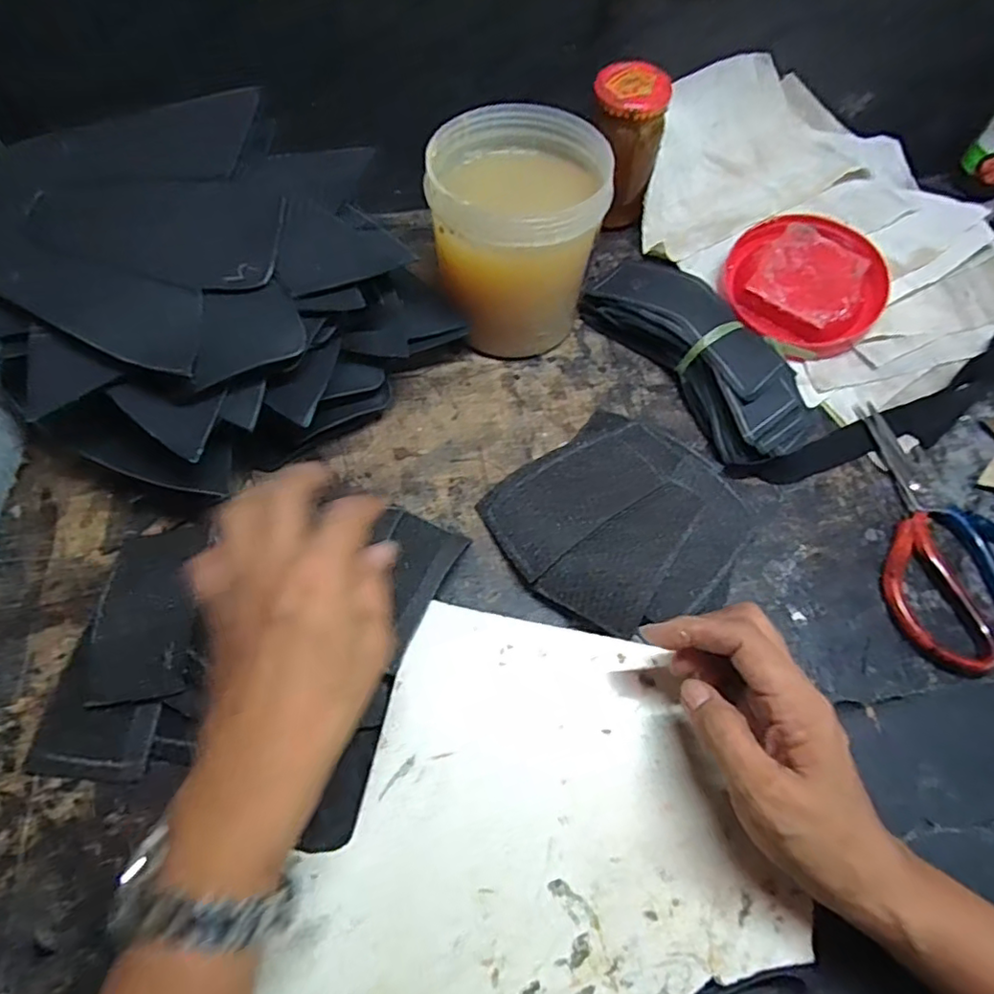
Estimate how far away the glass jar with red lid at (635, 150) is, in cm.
50.0
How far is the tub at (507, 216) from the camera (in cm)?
43.8
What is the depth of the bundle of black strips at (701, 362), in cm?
44.4
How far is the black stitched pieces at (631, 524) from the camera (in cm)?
37.8
